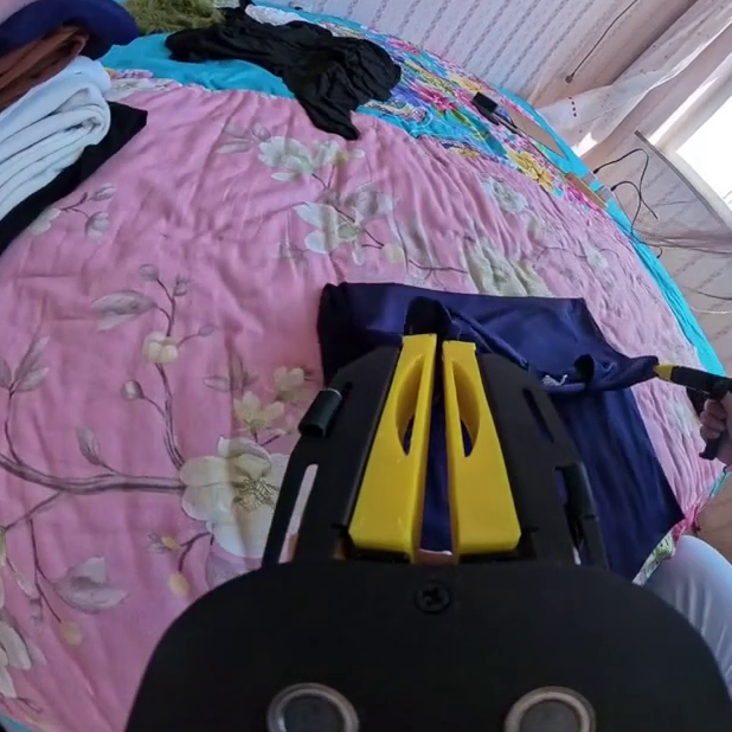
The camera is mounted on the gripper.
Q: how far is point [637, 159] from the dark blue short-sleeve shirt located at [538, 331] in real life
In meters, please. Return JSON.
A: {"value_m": 2.043}
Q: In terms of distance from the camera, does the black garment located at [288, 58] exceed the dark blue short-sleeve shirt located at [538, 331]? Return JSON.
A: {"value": true}
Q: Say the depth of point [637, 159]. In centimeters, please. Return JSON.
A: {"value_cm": 132.3}
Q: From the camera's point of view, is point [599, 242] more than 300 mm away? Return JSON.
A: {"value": true}
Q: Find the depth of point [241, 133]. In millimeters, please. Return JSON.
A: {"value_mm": 418}
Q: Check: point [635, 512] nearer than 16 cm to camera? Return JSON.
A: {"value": false}
